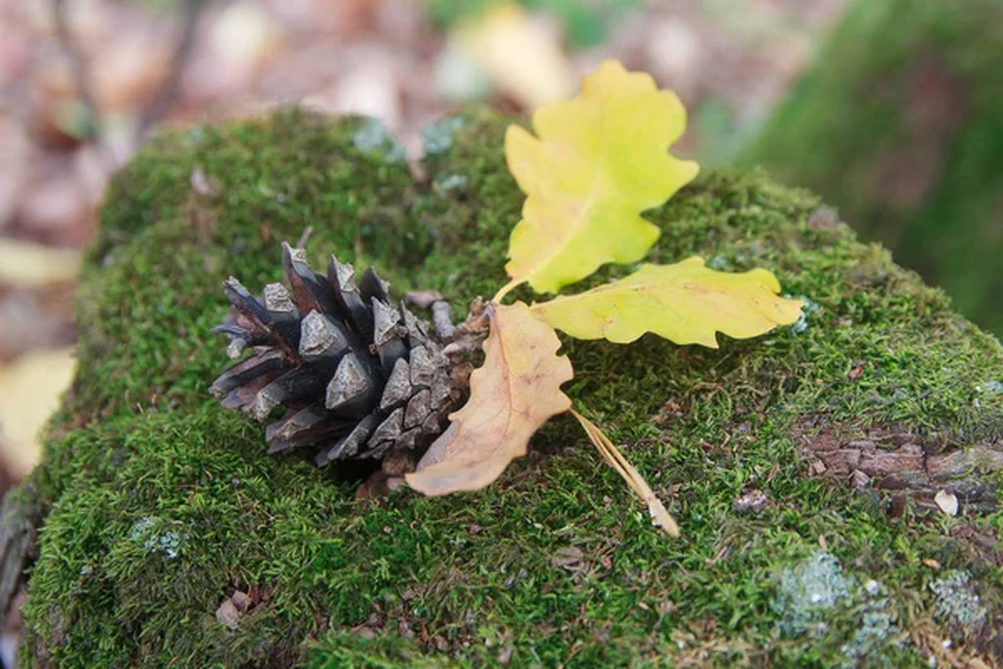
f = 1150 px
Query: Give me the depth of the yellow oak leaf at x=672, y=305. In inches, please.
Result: 9.4 in
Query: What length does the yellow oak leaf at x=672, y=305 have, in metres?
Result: 0.054 m
